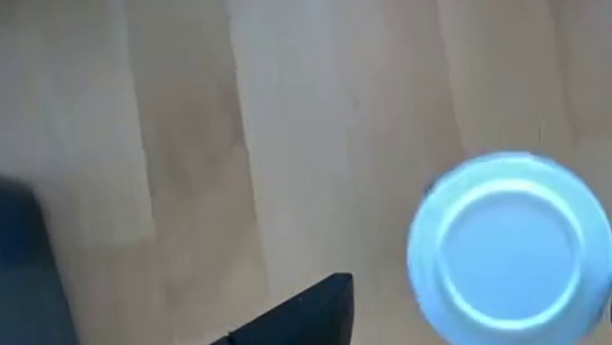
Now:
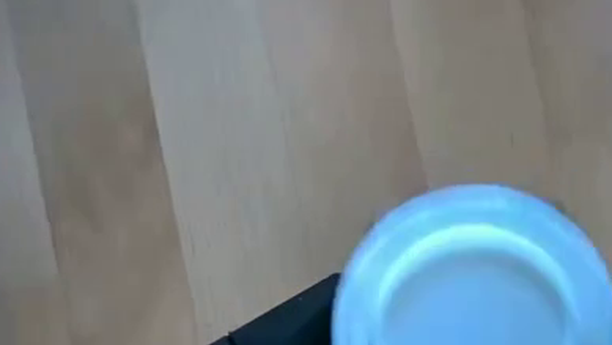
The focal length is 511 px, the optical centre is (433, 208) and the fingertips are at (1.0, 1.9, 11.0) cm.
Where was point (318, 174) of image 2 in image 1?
[374, 157]
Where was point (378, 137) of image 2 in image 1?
[426, 127]
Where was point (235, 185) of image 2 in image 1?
[304, 165]
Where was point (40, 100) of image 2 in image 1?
[146, 87]
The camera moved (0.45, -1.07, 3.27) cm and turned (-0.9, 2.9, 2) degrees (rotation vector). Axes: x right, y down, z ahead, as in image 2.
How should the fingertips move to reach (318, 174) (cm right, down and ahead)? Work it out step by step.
In image 1: (374, 157)
Lens distortion: small
With the camera's turn undone = (374, 157) rotated by (0.9, -2.9, -2) degrees = (346, 151)
Disparity in x = 346 - 318 = 28 px
Pixels from centre = 346 - 433 = -87 px
Depth = (focal length * move right - pixels from centre * move ahead) / disparity = (511 * 0.45 - (-87) * 3.27) / 28 = (229.95 - (-284.49)) / 28 = 514.44 / 28 = 18.4 cm
Right of the camera = (x - centre x) * depth / focal length = (318 - 433) * 18.4 / 511 = -4.1 cm
Down from the camera = (y - centre y) * depth / focal length = (174 - 208) * 18.4 / 511 = -1.2 cm
Offset = (right, down, depth) - fingertips = (-4.1, -1.2, 18.4) - (1.0, 1.9, 11.0) = (-5.1, -3.1, 7.4) cm
Between the fingers? no
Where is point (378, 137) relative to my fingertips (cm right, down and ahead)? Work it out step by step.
In image 1: (426, 127)
Lens distortion: small
With the camera's turn undone = (426, 127) rotated by (0.9, -2.9, -2) degrees = (397, 119)
Disparity in x = 397 - 378 = 19 px
Pixels from centre = 397 - 433 = -36 px
Depth = (focal length * move right - pixels from centre * move ahead) / disparity = (511 * 0.45 - (-36) * 3.27) / 19 = (229.95 - (-117.72)) / 19 = 347.67 / 19 = 18.3 cm
Right of the camera = (x - centre x) * depth / focal length = (378 - 433) * 18.3 / 511 = -2.0 cm
Down from the camera = (y - centre y) * depth / focal length = (137 - 208) * 18.3 / 511 = -2.5 cm
Offset = (right, down, depth) - fingertips = (-2.0, -2.5, 18.3) - (1.0, 1.9, 11.0) = (-3.0, -4.4, 7.3) cm
Between the fingers? no
